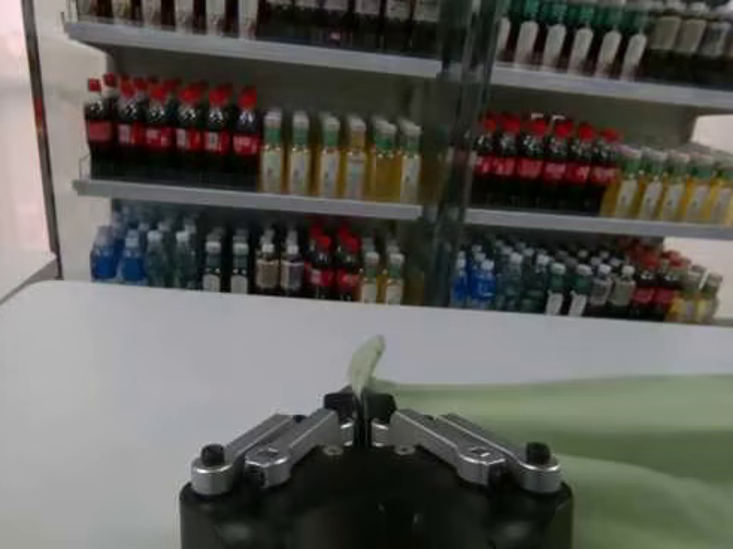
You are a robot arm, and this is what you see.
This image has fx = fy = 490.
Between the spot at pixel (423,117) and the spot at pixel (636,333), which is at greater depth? the spot at pixel (423,117)
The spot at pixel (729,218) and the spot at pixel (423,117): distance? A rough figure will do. 0.9 metres
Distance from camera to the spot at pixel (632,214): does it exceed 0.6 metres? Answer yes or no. yes
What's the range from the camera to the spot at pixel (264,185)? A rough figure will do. 1.2 metres
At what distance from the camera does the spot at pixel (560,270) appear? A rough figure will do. 1.4 metres
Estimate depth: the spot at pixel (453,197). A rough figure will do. 1.2 metres
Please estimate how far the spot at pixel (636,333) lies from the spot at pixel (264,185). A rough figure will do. 0.9 metres
